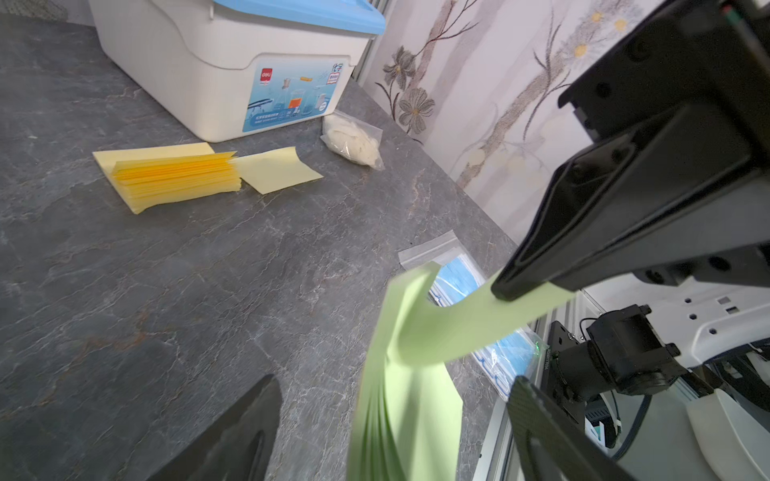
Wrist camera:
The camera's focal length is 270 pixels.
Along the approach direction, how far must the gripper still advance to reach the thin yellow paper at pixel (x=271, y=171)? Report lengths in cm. Approx. 30 cm
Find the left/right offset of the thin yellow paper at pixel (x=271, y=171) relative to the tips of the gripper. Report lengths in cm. 16 cm to the left
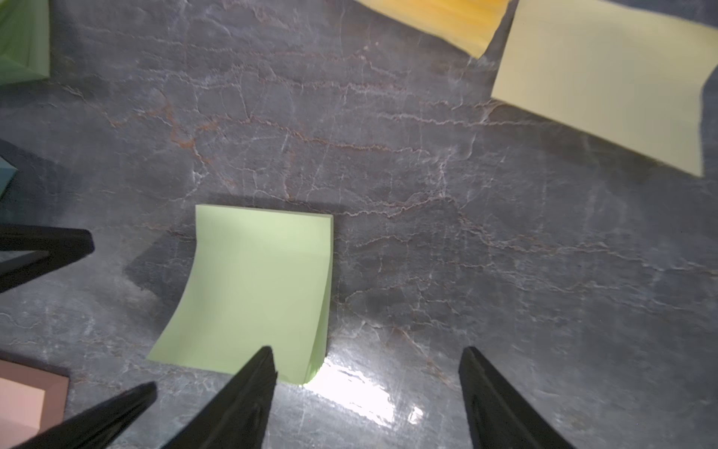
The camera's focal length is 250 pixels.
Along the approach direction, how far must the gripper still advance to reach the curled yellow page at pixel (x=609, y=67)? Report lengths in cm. Approx. 9 cm
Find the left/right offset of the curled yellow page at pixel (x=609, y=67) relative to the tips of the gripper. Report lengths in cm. 12 cm to the right
